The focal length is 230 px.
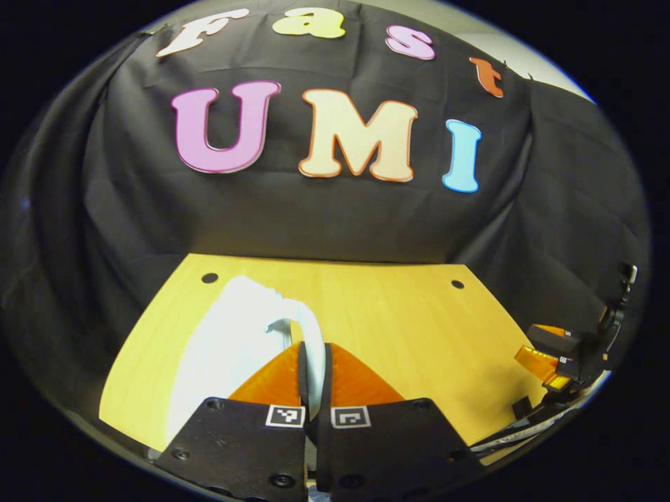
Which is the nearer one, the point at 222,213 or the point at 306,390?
the point at 306,390

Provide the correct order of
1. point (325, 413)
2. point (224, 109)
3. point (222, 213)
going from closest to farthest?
point (325, 413)
point (224, 109)
point (222, 213)

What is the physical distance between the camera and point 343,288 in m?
0.645

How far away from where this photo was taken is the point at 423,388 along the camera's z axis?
367mm

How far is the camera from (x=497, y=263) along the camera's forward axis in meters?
0.852

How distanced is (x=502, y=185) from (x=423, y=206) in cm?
39.0

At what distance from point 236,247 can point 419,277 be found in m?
0.638

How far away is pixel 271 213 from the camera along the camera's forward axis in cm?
62.6

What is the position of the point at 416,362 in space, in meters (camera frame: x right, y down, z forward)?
(0.192, 0.287, 0.430)

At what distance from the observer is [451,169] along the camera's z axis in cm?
60.7

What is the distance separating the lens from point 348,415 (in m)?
0.059

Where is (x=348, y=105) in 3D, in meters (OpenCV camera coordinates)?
(0.045, -0.436, 0.473)

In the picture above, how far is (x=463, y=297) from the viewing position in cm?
66.2

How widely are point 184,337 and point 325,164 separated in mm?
610

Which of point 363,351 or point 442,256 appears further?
point 442,256

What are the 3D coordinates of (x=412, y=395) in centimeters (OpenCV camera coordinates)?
(16.7, 33.7, 35.1)

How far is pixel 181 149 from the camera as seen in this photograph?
45.9cm

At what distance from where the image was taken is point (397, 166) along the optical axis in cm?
59.2

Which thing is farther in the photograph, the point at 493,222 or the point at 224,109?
the point at 493,222

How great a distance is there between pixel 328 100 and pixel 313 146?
0.159 metres

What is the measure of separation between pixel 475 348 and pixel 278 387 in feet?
1.991

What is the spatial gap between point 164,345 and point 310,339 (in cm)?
46.2

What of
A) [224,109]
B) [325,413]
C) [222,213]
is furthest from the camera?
[222,213]
